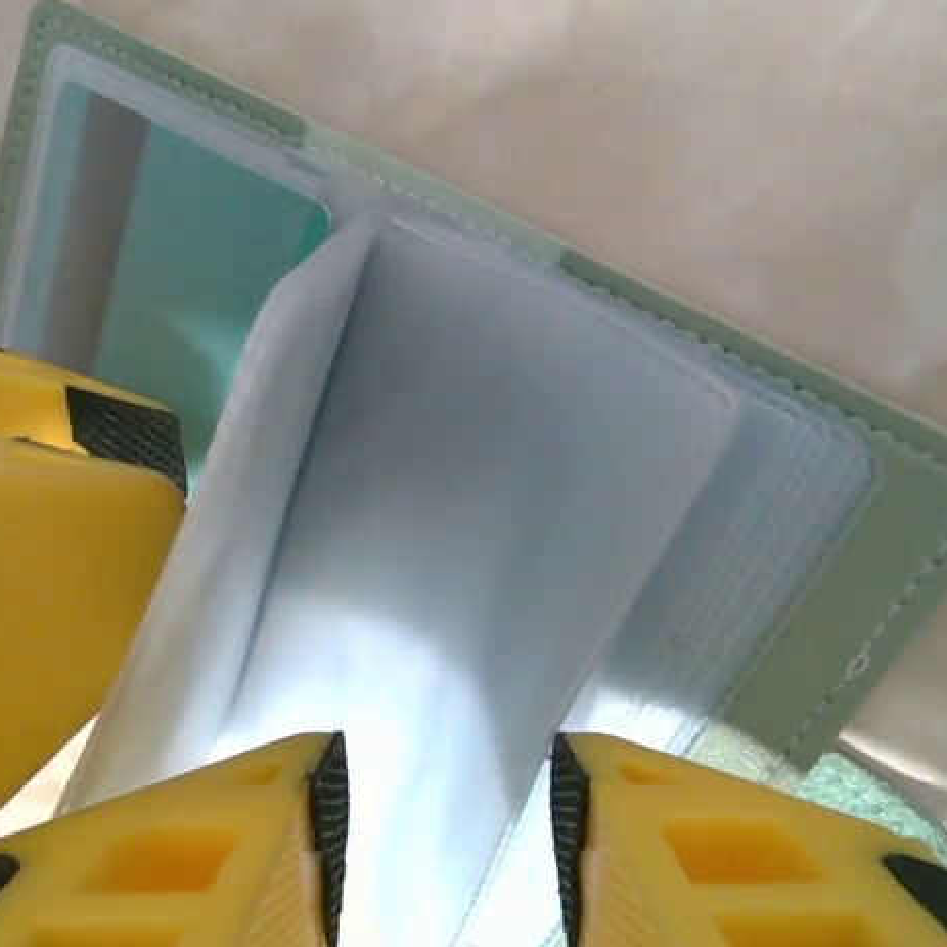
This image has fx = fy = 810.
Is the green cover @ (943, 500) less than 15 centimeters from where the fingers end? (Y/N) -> Y
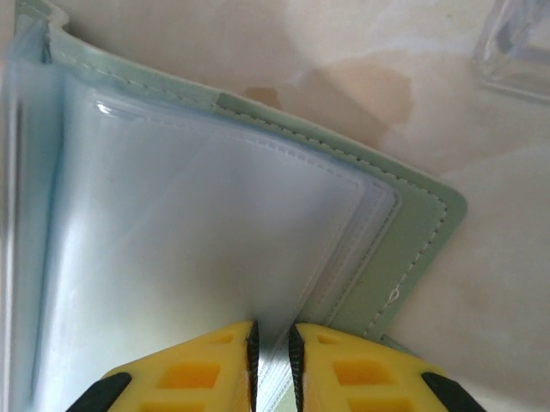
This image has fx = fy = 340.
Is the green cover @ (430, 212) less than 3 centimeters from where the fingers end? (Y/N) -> N
